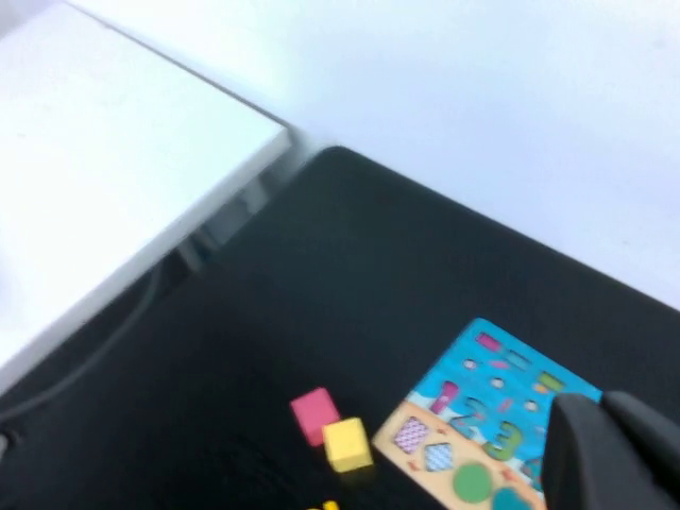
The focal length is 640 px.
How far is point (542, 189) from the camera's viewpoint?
62.5cm

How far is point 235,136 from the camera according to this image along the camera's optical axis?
85.9cm

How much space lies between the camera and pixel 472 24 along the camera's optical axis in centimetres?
54.1

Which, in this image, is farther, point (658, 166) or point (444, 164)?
point (444, 164)

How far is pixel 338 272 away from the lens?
2.338 feet

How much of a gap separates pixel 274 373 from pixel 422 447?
0.549ft

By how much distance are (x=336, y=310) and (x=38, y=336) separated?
1.138 ft

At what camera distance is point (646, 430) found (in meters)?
0.096

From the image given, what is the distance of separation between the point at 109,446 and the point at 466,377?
0.361 metres

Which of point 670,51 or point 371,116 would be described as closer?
point 670,51

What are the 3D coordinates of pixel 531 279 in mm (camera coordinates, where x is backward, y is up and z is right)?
(-658, -18, 204)

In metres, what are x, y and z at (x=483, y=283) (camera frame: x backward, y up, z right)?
(-0.667, -0.021, 0.158)

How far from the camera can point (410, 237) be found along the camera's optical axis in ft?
2.355

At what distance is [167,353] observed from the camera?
699 millimetres

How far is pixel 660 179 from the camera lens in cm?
52.1

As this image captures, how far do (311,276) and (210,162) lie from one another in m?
0.237

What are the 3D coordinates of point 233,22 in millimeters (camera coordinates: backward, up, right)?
(-805, 300, -123)

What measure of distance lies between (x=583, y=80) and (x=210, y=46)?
549 mm

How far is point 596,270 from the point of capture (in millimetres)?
649

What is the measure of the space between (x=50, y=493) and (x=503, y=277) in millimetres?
500

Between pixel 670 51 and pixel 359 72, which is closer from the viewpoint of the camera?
pixel 670 51
